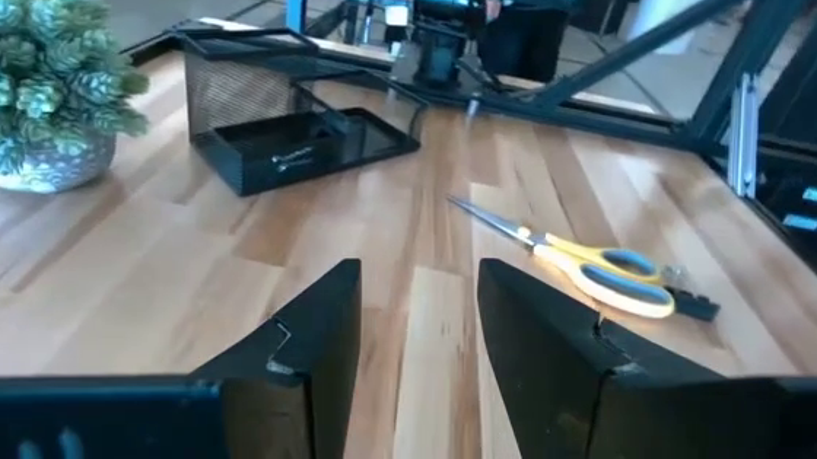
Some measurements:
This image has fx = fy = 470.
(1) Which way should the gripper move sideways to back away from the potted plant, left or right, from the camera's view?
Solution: right
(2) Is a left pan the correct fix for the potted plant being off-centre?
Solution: yes
